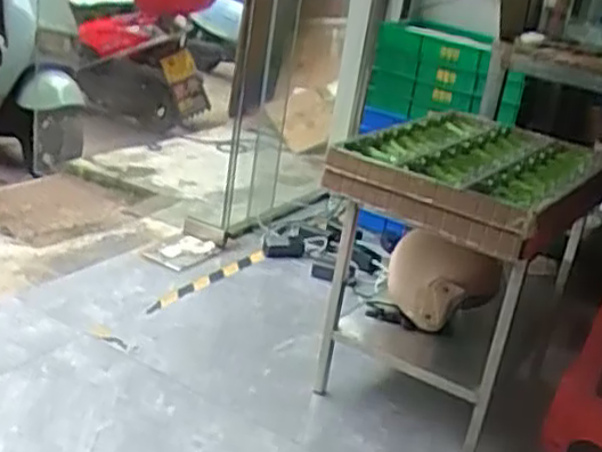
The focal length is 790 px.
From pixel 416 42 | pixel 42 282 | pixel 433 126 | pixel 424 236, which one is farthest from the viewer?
pixel 416 42

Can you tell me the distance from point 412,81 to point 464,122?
0.681 meters

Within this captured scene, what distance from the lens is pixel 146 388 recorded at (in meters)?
1.747

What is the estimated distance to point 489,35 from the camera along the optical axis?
238.7cm

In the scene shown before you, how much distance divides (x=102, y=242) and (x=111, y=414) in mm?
961

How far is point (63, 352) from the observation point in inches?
71.41

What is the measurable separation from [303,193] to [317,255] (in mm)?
450

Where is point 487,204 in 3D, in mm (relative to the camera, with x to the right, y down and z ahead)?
(328, -37, 1384)

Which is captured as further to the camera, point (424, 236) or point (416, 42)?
point (416, 42)

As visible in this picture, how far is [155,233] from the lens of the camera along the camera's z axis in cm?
254.9

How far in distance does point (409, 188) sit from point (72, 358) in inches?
34.14

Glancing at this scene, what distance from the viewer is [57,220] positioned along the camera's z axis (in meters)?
2.716

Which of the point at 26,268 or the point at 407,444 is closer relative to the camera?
the point at 407,444

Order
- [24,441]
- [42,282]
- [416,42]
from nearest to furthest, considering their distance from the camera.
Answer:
[24,441]
[42,282]
[416,42]

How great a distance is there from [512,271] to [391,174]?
0.344 m

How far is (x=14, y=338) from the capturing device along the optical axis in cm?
184.7

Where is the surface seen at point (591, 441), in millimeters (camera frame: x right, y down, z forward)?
(615, 456, 1666)

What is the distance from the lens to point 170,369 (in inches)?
71.85

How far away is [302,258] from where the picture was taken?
8.020 ft

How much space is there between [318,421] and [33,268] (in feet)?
3.245

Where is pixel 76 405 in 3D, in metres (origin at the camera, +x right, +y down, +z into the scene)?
(-0.451, 0.362, 1.592)

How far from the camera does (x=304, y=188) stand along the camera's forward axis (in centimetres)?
284.5

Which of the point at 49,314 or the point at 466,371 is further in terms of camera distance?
the point at 49,314
